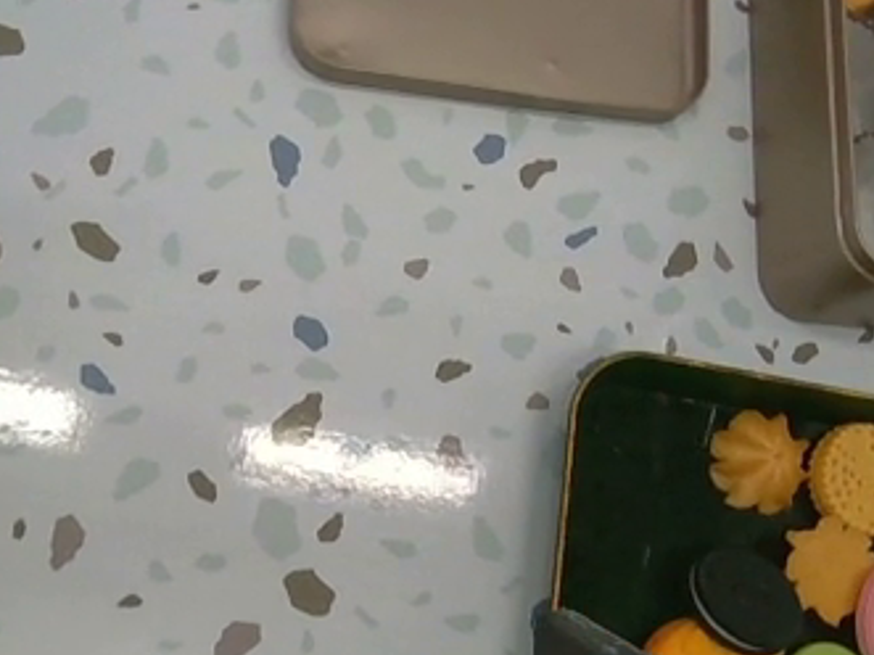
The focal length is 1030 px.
### Ignore everything else; how wide is the dark round @ (743, 598) (millimetres)? No need to be exact. Say it as you would aloud.
forty-six millimetres

### distance from the gold tin @ (819, 278) to the dark tray @ (645, 505) (millimetres)? No need to be exact. Say it as you would aloud.
one hundred sixteen millimetres

